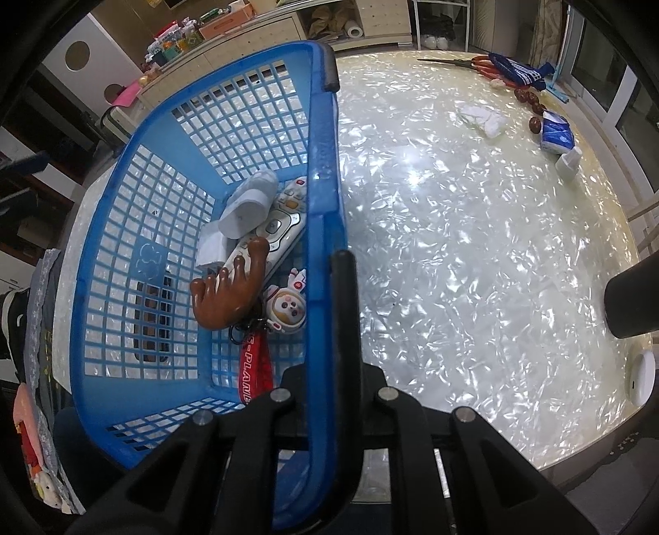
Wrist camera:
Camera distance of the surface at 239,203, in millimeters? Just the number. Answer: 190
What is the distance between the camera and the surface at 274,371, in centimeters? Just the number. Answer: 19.5
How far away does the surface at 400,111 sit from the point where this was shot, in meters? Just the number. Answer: 0.249
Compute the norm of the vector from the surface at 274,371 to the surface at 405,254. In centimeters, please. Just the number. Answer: 14.5
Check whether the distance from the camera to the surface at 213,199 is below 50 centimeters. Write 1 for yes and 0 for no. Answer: 1
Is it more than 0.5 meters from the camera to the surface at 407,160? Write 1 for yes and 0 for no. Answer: 0
